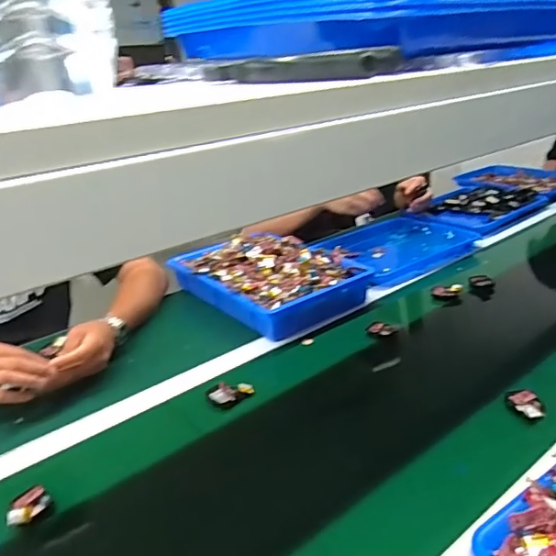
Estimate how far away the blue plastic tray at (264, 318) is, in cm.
101.7
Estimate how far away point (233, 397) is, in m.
0.717
